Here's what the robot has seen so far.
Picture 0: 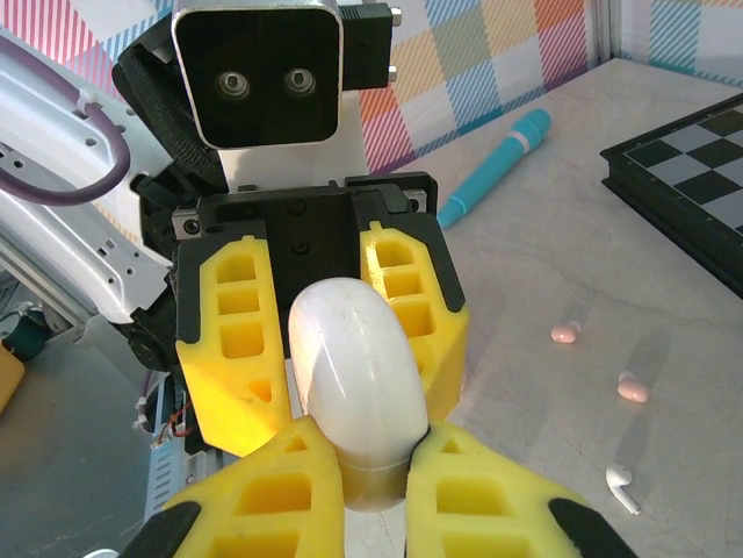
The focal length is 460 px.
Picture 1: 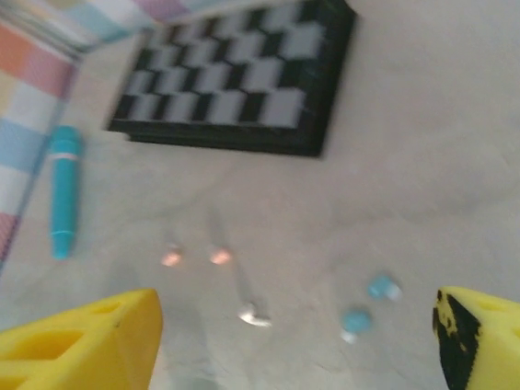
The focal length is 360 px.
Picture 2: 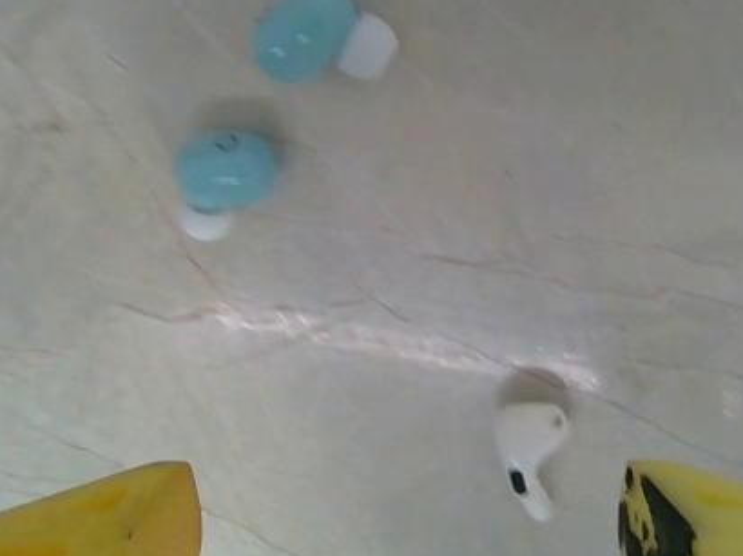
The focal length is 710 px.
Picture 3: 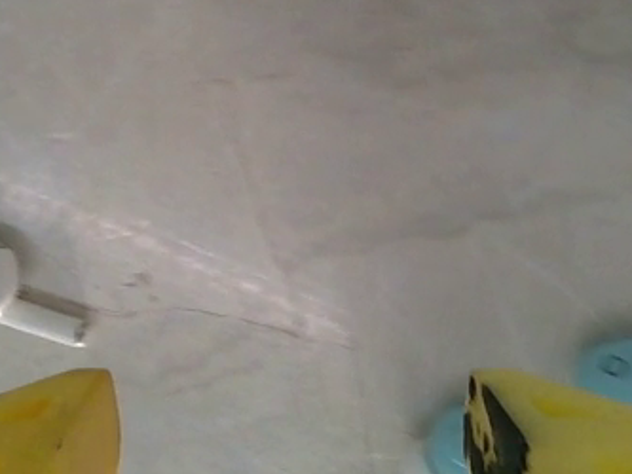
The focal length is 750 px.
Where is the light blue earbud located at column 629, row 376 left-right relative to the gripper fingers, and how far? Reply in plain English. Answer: Looks like 66 millimetres right.
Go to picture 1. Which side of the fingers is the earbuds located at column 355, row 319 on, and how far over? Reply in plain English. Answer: Roughly 51 millimetres right for the earbuds located at column 355, row 319.
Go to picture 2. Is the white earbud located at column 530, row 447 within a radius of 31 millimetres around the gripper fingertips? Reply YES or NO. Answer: NO
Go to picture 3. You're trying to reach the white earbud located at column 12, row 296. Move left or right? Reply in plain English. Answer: Left, judging by the image.
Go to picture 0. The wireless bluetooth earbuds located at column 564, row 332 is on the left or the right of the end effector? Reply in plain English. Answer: Pretty sure it's right.
